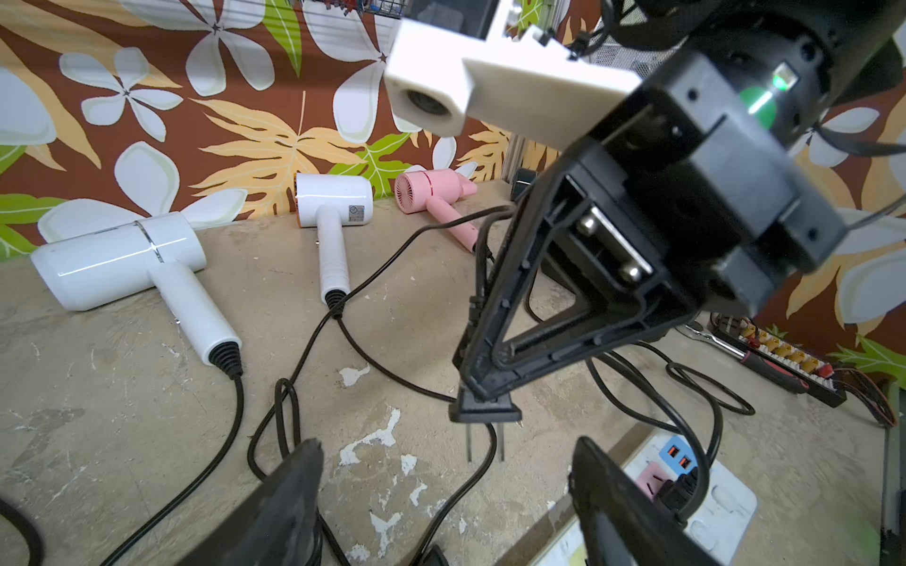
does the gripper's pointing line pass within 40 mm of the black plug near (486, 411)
Yes
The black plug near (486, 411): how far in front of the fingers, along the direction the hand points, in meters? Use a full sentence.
Along the tool axis, the black plug near (486, 411) sits beyond the tool tip by 0.025 m.
